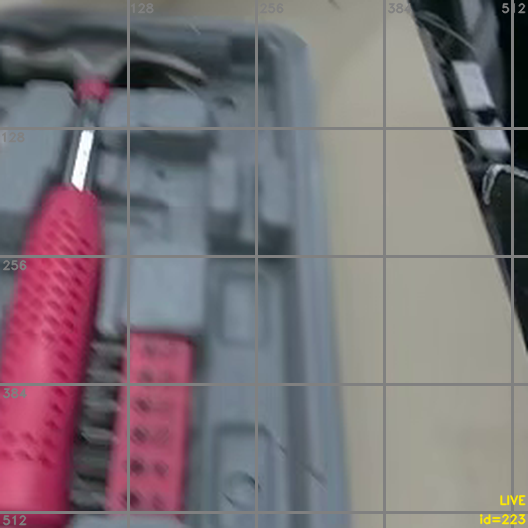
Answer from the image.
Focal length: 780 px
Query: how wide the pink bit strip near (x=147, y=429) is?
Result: 0.7 inches
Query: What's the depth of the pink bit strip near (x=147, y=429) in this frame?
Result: 7.0 inches
